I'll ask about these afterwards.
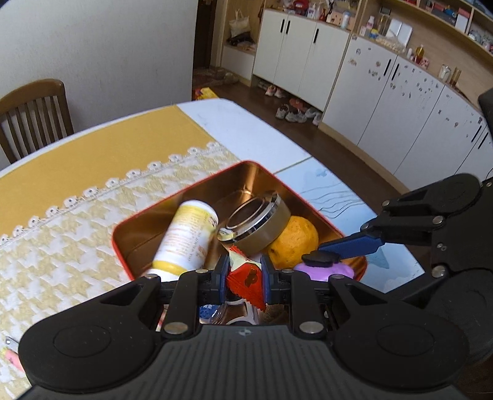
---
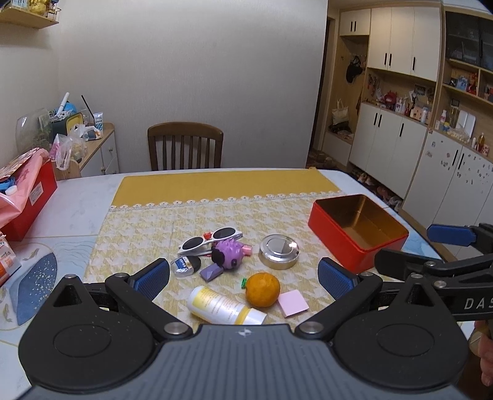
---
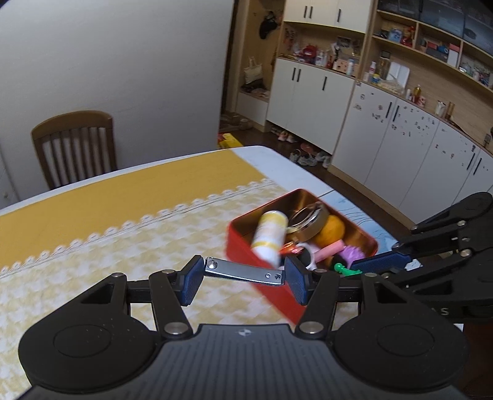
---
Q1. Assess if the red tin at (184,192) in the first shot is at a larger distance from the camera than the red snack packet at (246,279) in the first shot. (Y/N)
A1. Y

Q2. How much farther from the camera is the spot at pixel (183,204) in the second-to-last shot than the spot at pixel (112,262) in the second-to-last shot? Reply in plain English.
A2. The spot at pixel (183,204) in the second-to-last shot sits deeper in the scene than the spot at pixel (112,262) in the second-to-last shot, by 7.2 inches.

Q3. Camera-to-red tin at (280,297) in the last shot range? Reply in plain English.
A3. The red tin at (280,297) in the last shot lies at roughly 10.5 inches from the camera.

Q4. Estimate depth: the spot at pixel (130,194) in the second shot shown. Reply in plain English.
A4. The depth at the spot at pixel (130,194) in the second shot shown is 22.4 inches.

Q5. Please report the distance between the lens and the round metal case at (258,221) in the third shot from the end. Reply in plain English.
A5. Along the camera's viewing axis, the round metal case at (258,221) in the third shot from the end is 7.7 inches out.

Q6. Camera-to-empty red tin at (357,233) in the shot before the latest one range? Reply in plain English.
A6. The camera's distance to the empty red tin at (357,233) in the shot before the latest one comes out to 20.5 inches.

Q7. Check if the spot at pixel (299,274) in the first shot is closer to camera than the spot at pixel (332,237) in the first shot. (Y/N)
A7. Y

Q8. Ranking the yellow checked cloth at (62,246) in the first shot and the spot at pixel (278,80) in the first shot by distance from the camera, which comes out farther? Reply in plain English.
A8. Of the yellow checked cloth at (62,246) in the first shot and the spot at pixel (278,80) in the first shot, the one with the larger depth is the spot at pixel (278,80) in the first shot.

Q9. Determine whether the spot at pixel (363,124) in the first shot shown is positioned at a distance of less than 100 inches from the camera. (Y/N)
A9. Y

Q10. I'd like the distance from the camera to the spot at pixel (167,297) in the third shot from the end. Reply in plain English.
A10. The spot at pixel (167,297) in the third shot from the end appears at a camera distance of 3.4 inches.

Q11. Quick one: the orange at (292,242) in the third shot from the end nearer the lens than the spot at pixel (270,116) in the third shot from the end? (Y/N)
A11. Y

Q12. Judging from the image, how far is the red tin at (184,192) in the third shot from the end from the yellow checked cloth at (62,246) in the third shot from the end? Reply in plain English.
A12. The distance of the red tin at (184,192) in the third shot from the end from the yellow checked cloth at (62,246) in the third shot from the end is about 6.9 inches.

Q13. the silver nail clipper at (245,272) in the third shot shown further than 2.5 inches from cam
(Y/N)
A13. Y

